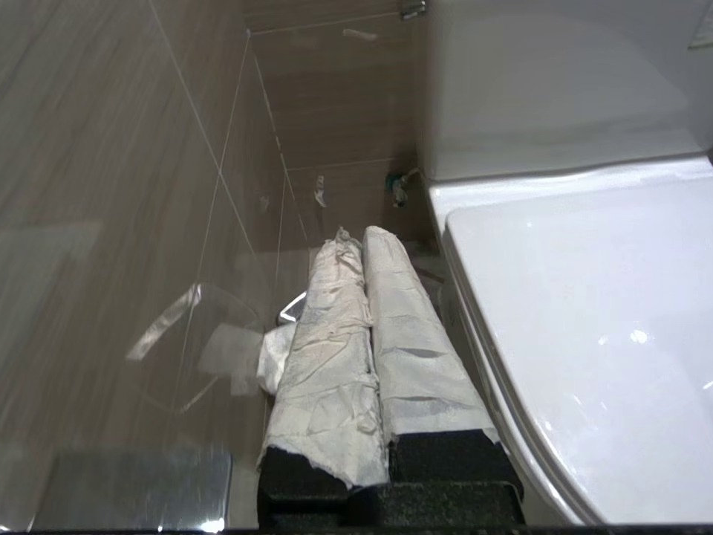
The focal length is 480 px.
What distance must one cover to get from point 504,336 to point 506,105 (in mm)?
295

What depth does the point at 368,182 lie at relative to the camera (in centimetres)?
112.0

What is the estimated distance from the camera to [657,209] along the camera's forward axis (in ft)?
2.097

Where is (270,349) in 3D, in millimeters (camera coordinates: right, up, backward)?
(-137, -130, -745)

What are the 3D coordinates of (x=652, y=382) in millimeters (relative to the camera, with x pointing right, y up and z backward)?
(298, -117, -511)

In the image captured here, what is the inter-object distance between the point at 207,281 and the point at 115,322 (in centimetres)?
19.6

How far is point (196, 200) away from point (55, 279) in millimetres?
254

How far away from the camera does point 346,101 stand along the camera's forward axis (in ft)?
3.141

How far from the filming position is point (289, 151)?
1.041m

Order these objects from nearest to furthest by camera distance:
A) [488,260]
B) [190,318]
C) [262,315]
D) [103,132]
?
1. [103,132]
2. [190,318]
3. [488,260]
4. [262,315]

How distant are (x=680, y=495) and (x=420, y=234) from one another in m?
0.856

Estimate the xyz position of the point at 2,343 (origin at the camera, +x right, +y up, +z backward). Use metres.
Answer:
(-0.182, -0.039, -0.229)

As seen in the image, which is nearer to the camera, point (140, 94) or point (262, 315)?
point (140, 94)

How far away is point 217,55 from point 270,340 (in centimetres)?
42.2

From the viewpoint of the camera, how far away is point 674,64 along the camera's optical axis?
0.596 metres

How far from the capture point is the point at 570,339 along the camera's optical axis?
54.7cm

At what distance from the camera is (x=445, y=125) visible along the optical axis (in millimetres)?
659

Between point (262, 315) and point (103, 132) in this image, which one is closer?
point (103, 132)

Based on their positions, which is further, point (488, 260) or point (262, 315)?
point (262, 315)

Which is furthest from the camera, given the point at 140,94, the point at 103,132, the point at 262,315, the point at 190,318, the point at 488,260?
the point at 262,315

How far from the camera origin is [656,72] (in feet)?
1.981

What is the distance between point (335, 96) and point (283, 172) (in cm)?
19.9

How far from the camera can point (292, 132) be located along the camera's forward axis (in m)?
1.009
